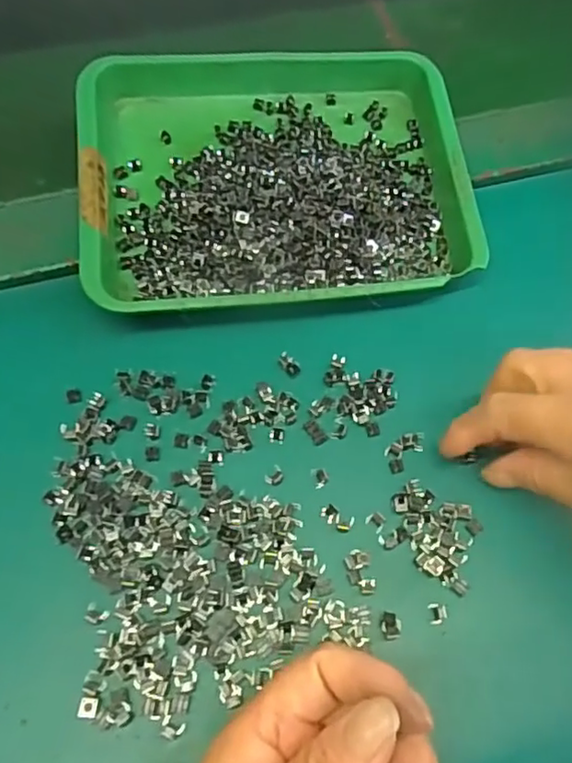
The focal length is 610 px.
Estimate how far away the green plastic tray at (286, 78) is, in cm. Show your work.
Opposite edges: (78, 187), (469, 171)
Actual size ≈ 22.6 cm
Apparent size = √((469 − 78)² + (187 − 171)²) = 391 px
Depth = focal length × actual size / apparent size = 610 × 22.6 / 391 = 35.3 cm
